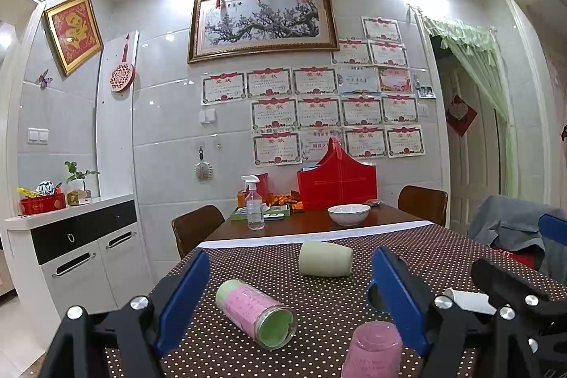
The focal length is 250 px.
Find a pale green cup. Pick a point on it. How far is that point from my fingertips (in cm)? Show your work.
Where the fingertips would meet: pixel (288, 251), depth ≈ 13.1 cm
Pale green cup: pixel (325, 260), depth ≈ 49.0 cm
Forward = object depth - fingertip depth = 49.0 - 13.1 = 35.9 cm
Right of the fingertips ≈ 7.5 cm
Down from the fingertips ≈ 11.5 cm
Distance = √(forward² + right² + down²) = √(35.9² + 7.5² + 11.5²) = 38.4 cm
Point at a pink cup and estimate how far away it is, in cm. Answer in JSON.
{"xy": [371, 356], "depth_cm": 19.4}
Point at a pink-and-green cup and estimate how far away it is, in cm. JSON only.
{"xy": [257, 311], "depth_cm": 30.0}
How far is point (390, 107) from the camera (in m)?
1.444
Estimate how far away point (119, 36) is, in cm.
130.3
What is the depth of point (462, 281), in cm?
37.9
